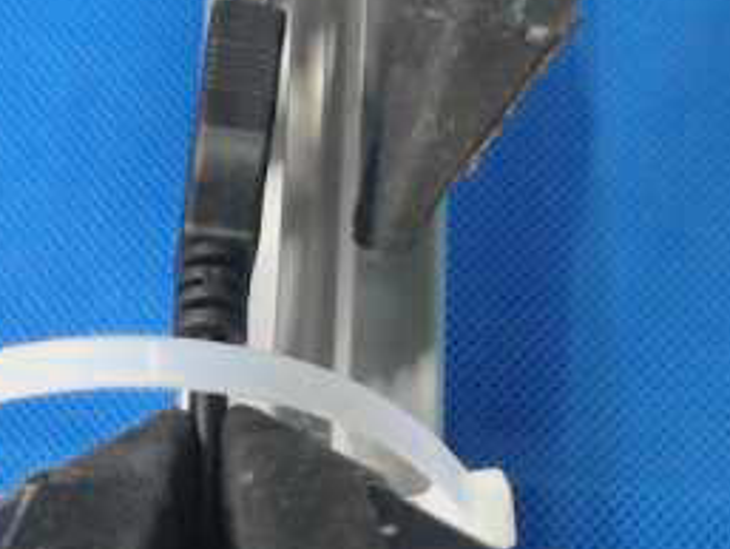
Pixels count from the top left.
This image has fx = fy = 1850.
How much more distant than the spot at <373, 334> is the spot at <58, 44>? 45 millimetres
Give the depth of the spot at <524, 294> relative to the camera. 242 millimetres
The spot at <117, 351> is how far from the camera? 156 millimetres
What's the distance between the spot at <524, 294> and the spot at <373, 334>? 36 millimetres
I'd like the distance from the camera to the spot at <49, 203>. 246 millimetres
Checking: how far is the spot at <49, 203> from the spot at <626, 206>? 77 millimetres
Compute the norm of the vector from the spot at <58, 44> to the spot at <117, 351>. 110 millimetres
distance camera the spot at <626, 206> 249 millimetres
